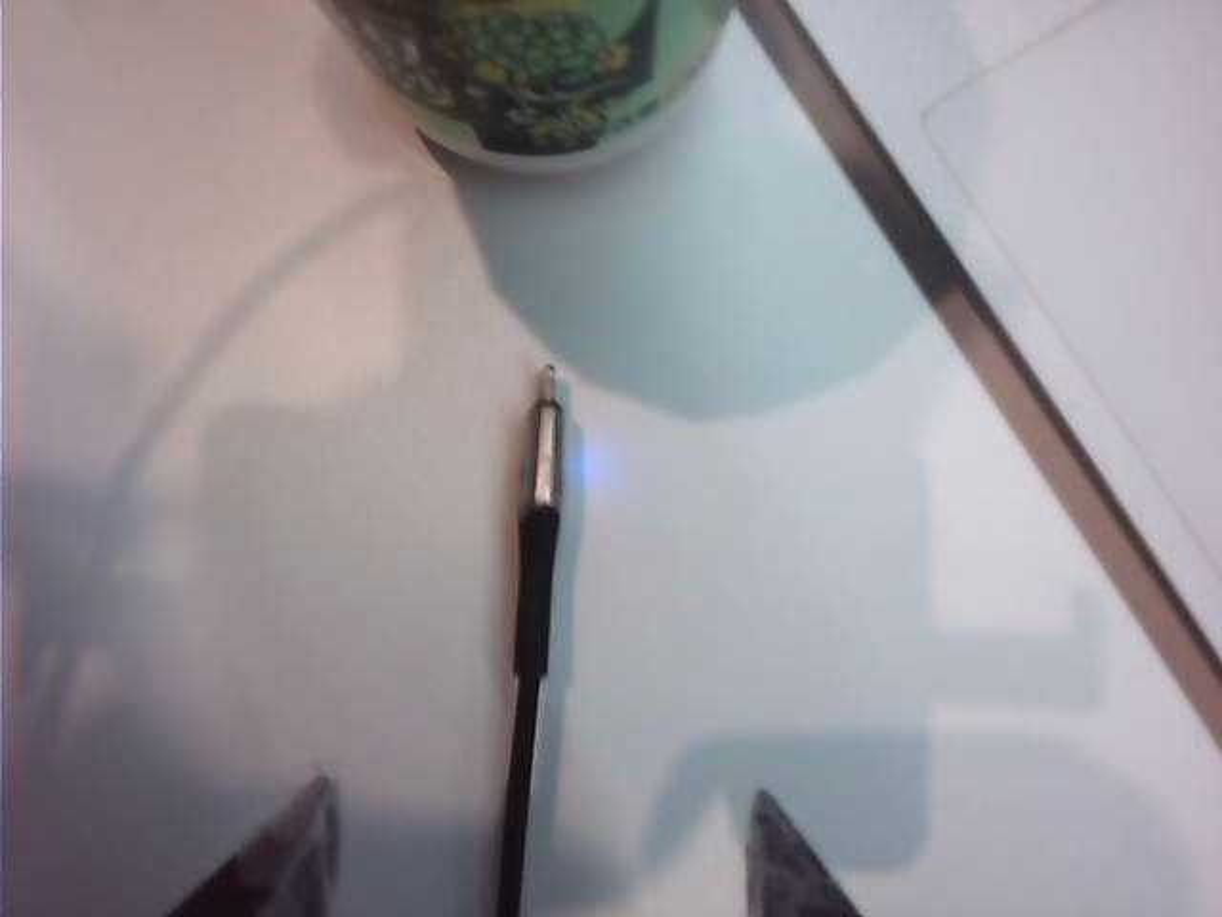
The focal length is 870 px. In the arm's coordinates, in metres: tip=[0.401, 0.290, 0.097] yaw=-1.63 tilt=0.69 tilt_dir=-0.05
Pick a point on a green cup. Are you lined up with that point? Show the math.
Green cup: pixel (520, 85)
Going straight down, the gripper lands at: (577, 715)
Offset right in the image ≈ -0.007 m
Offset up in the image ≈ 0.092 m
Image right, in the arm's axes = (cos(yaw), sin(yaw)) = (cos(-1.63), sin(-1.63)) = (-0.059, -0.998)
Image up, in the arm's axes = (-sin(yaw), cos(yaw)) = (0.998, -0.059)
Move = offset right × image right + offset up × image up = -0.007 × (-0.059, -0.998) + 0.092 × (0.998, -0.059) = (0.092, 0.002) m
New position = tip + move = (0.401, 0.290) + (0.092, 0.002) = (0.493, 0.292) m
Length of the move = √(0.092² + 0.002²) = 0.092 m
Lined up (within 0.02 m)? 0.092 ≥ 0.02, so no
